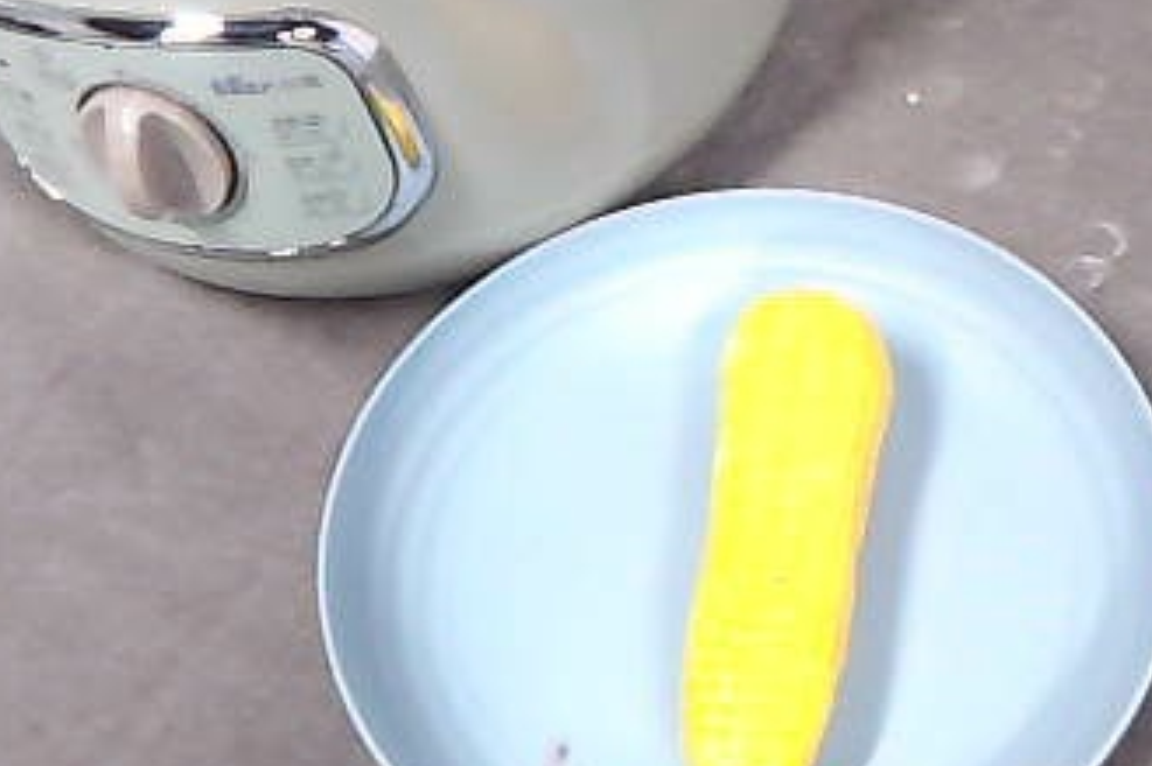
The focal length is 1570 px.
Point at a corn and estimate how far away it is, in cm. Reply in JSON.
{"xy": [782, 547], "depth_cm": 34.8}
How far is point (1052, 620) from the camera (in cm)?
36.2
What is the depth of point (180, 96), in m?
0.363
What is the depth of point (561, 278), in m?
0.422
